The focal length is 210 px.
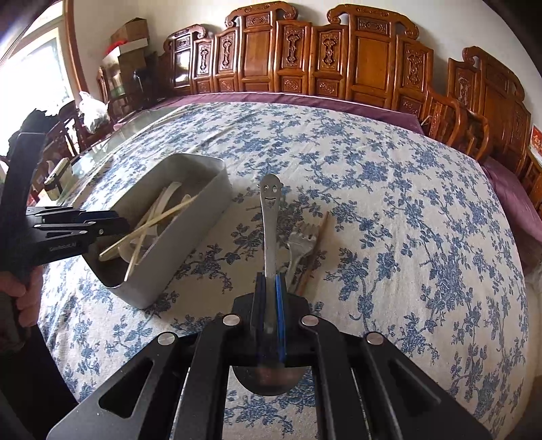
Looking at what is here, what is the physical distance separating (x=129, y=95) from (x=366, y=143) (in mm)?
1876

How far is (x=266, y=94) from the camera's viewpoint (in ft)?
3.377

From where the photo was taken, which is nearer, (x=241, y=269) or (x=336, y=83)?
(x=241, y=269)

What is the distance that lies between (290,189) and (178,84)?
1.767 metres

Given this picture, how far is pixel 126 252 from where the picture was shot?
0.194 meters

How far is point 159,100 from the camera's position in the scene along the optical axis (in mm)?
1387

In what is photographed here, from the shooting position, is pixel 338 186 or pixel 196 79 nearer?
pixel 338 186

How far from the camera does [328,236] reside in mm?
234

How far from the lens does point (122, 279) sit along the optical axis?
20.8 centimetres

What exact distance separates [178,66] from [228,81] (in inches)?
23.35

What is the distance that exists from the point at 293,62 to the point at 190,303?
4.299 feet

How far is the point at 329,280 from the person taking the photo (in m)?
0.199

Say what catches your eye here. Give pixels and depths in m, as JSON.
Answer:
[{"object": "metal fork", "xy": [300, 245], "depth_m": 0.209}, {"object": "metal spoon", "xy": [270, 216], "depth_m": 0.150}, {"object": "blue-floral tablecloth", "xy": [389, 189], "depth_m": 0.281}, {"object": "thin wooden chopstick", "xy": [321, 230], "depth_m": 0.240}]

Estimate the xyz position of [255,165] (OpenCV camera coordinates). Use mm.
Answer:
(-24, -106, 337)

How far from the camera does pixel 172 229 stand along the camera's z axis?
0.191 m

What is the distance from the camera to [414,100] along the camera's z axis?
0.756 m

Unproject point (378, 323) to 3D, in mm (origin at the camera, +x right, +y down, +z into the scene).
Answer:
(103, 90, 164)

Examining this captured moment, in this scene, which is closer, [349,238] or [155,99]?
[349,238]
